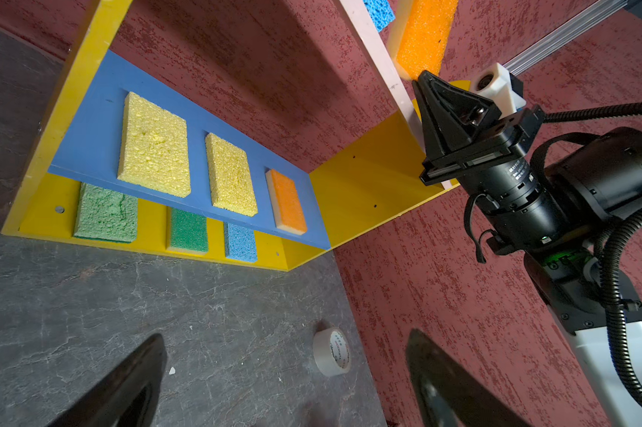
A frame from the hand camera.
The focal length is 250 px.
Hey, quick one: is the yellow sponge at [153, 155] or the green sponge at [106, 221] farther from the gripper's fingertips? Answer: the green sponge
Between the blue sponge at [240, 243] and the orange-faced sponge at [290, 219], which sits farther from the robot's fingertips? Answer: the blue sponge
